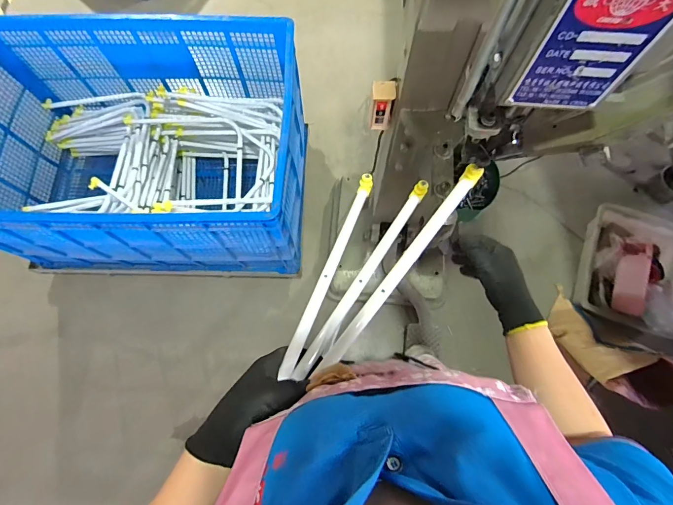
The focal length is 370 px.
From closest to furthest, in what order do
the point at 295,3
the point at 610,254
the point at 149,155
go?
1. the point at 149,155
2. the point at 610,254
3. the point at 295,3

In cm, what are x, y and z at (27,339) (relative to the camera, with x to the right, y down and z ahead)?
(-120.9, 33.8, 144.8)

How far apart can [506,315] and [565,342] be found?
105.0 centimetres

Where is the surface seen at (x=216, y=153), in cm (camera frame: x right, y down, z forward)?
(-51.6, -42.5, 159.2)

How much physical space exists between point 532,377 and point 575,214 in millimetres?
1632

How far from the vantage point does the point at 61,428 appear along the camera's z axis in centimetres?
147.6

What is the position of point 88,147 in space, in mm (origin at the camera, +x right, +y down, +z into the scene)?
(-1101, -466, 1647)

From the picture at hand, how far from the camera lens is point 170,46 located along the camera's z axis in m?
1.27

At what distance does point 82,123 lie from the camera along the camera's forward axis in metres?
1.57

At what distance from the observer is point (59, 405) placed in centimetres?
146.8

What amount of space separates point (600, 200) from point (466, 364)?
40.98 inches

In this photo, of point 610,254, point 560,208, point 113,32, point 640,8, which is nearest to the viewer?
point 640,8

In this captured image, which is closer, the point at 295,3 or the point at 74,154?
the point at 74,154

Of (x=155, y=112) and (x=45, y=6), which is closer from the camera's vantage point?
(x=155, y=112)

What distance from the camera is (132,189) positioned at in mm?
1289

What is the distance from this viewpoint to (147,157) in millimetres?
1371

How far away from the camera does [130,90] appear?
58.85 inches

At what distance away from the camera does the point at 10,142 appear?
4.441ft

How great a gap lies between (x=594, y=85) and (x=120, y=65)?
1583 millimetres

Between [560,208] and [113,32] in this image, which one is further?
[560,208]

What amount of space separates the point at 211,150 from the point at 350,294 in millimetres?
1290

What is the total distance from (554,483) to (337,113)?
1747 mm

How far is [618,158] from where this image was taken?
6.065ft
